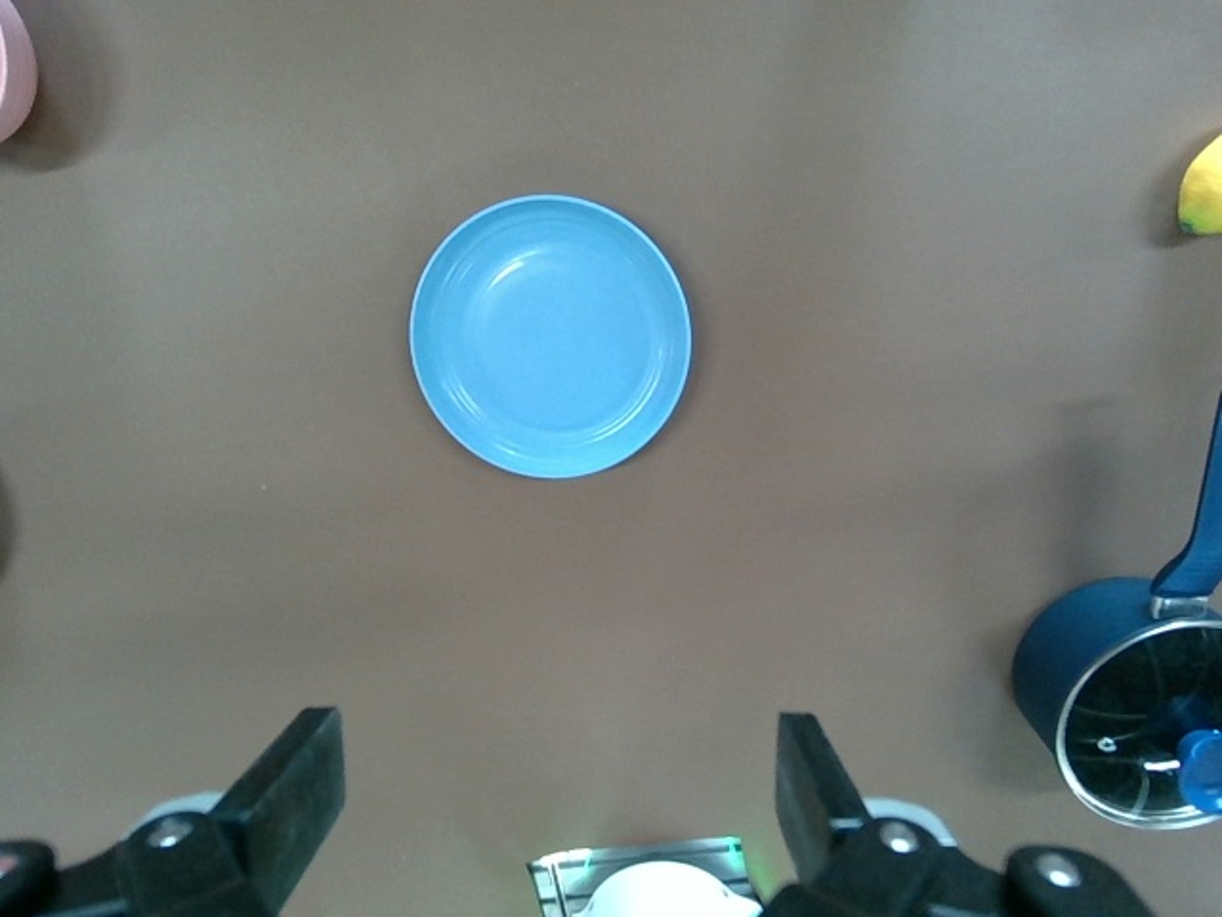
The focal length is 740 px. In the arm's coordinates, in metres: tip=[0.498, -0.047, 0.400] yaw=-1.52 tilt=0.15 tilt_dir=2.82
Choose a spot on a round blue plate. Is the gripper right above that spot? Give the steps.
Round blue plate: pixel (552, 335)
Going straight down, the gripper lands at: (625, 404)
Error right in the image ≈ -0.052 m
Error up in the image ≈ 0.051 m
Image right, in the arm's axes = (cos(yaw), sin(yaw)) = (cos(-1.52), sin(-1.52)) = (0.051, -0.999)
Image up, in the arm's axes = (-sin(yaw), cos(yaw)) = (0.999, 0.051)
Move = error right × image right + error up × image up = -0.052 × (0.051, -0.999) + 0.051 × (0.999, 0.051) = (0.048, 0.055) m
Goal = tip + move = (0.498, -0.047) + (0.048, 0.055) = (0.546, 0.008) m
Length of the move = √(0.048² + 0.055²) = 0.073 m
Lined up (within 0.02 m)? 0.073 ≥ 0.02, so no
